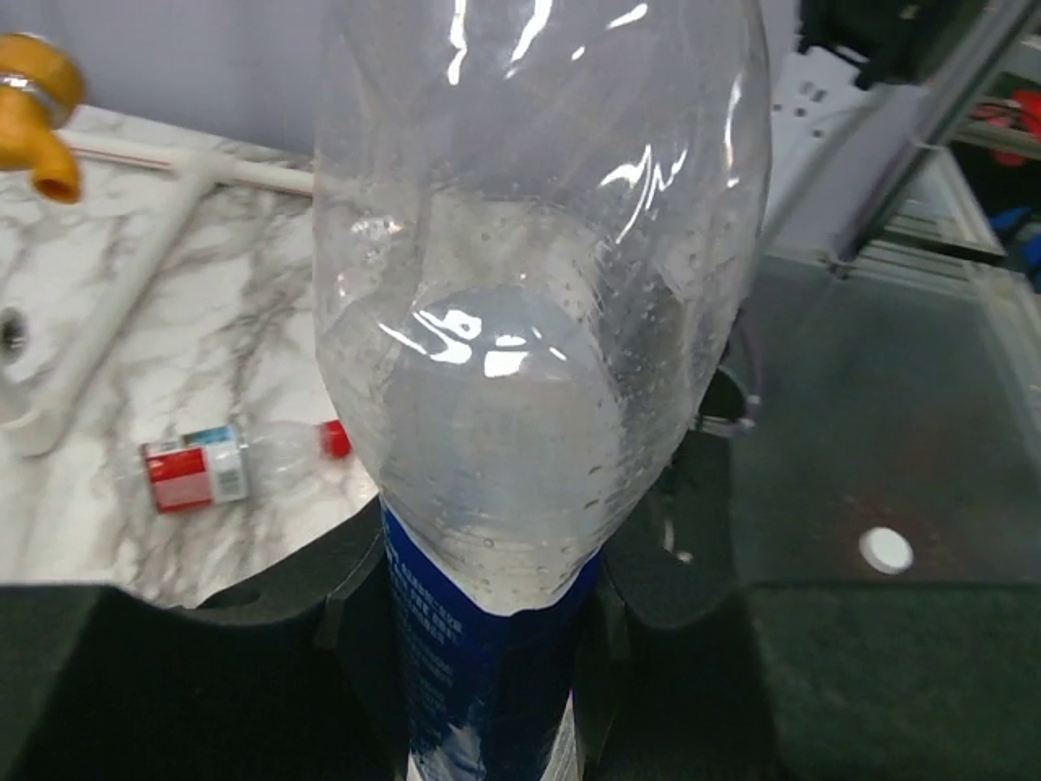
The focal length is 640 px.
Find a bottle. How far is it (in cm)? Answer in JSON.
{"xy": [197, 471], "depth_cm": 46.4}
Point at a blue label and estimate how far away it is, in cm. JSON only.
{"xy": [485, 676], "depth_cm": 9.1}
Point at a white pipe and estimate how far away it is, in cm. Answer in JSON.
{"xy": [150, 155], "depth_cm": 70.3}
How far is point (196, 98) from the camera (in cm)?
79.0
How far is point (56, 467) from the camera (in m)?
0.50
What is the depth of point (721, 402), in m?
0.66
